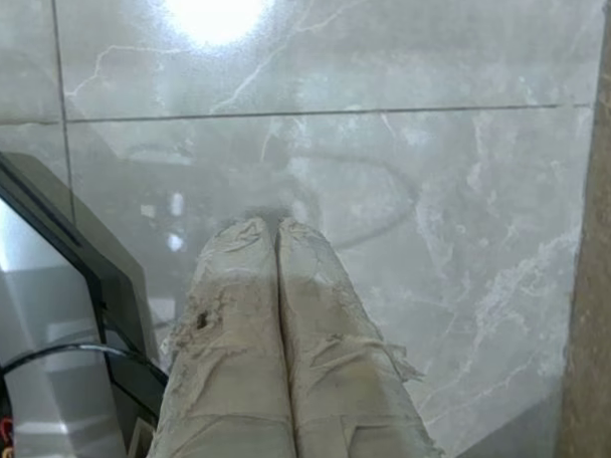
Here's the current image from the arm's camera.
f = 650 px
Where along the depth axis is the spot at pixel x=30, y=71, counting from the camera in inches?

25.2 in

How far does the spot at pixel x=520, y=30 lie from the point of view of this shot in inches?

27.0 in

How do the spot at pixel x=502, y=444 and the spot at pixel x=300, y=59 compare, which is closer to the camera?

the spot at pixel x=300, y=59

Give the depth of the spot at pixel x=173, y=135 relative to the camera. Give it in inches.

26.4 in

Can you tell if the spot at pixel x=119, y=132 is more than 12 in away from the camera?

yep

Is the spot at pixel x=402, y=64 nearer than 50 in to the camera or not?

yep

